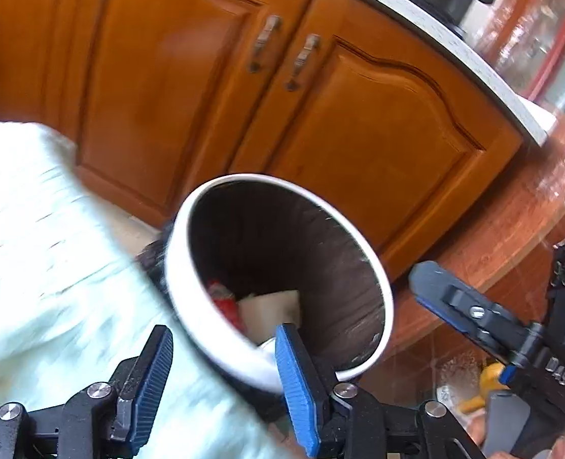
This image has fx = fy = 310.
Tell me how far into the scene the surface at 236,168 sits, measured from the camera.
0.629m, roughly.
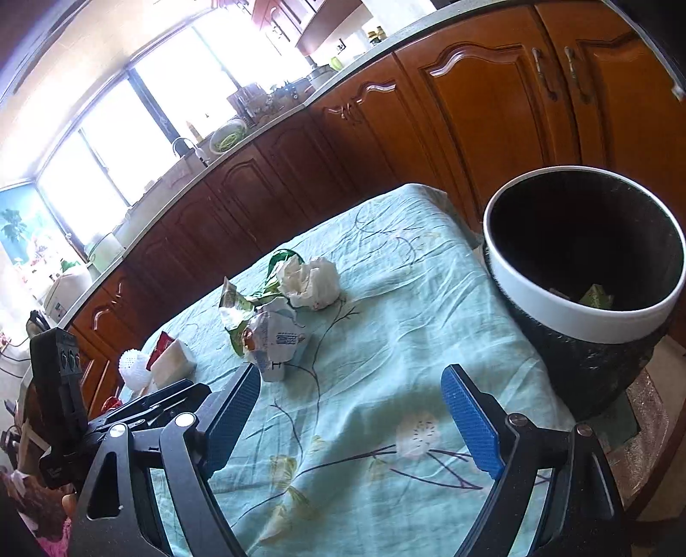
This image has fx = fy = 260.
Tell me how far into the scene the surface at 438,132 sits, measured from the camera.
0.655m, roughly.
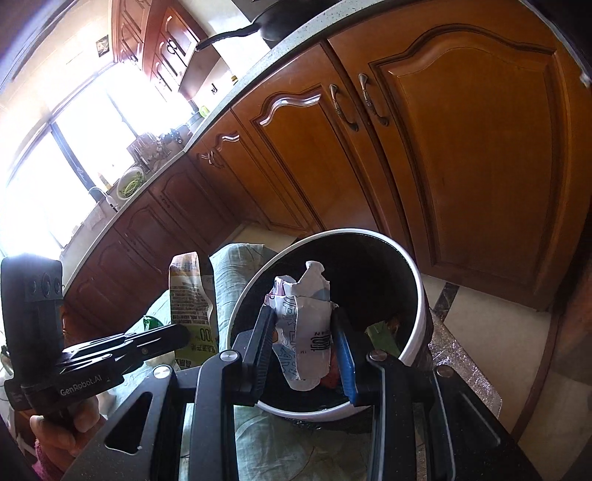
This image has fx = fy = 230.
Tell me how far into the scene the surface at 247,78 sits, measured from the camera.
0.444m, roughly.
